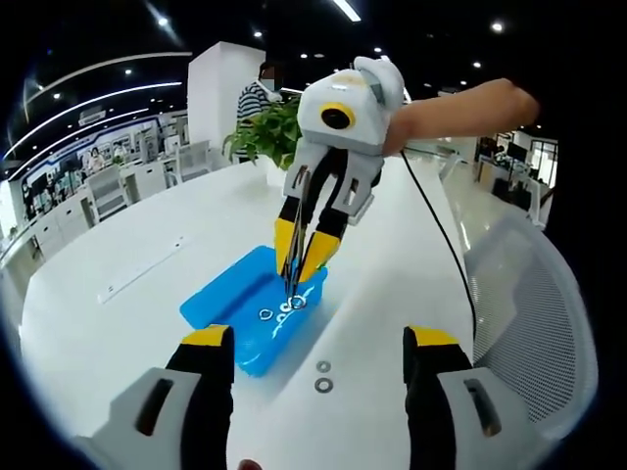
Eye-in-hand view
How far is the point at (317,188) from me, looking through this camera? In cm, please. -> 20.0 cm.
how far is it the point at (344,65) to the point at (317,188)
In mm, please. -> 5263 mm.
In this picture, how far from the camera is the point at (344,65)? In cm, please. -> 361.0 cm.
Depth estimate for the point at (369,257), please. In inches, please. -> 15.3 in.
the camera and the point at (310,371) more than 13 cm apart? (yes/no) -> Yes.
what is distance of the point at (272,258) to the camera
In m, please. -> 0.319 m.
